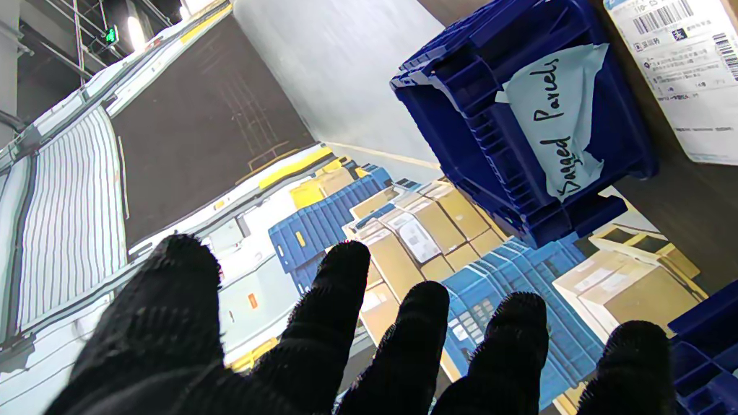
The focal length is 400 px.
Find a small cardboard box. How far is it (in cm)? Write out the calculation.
Location: (637, 295)
Opposite edges: (606, 331), (668, 271)
Size in pixels = sqrt((668 - 606)^2 + (331 - 271)^2) = 86 px
Physical size: about 11.0 cm
Depth = focal length * physical size / size in pixels = 400 * 11.0 / 86 = 51.2 cm
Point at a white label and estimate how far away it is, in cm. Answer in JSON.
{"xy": [666, 10], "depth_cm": 21.6}
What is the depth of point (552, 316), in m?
0.502
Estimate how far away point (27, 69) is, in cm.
287.0
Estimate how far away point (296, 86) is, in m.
0.820
